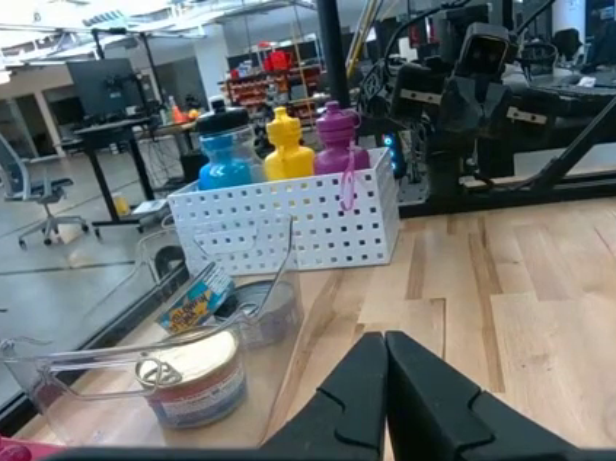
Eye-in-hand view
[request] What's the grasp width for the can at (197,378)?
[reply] The can at (197,378) is roughly 7.2 centimeters across.
